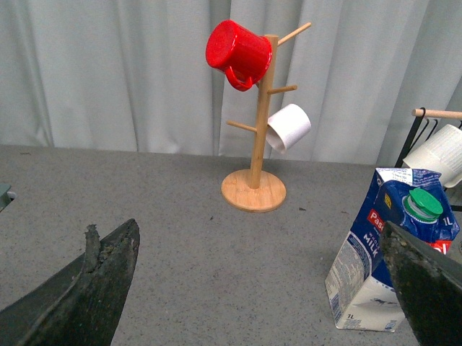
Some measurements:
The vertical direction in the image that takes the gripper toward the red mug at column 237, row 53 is up.
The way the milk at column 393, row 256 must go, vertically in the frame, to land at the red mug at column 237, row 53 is up.
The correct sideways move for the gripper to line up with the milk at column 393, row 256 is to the right.
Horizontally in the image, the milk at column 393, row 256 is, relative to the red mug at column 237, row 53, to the right.
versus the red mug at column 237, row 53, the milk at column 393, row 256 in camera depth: closer
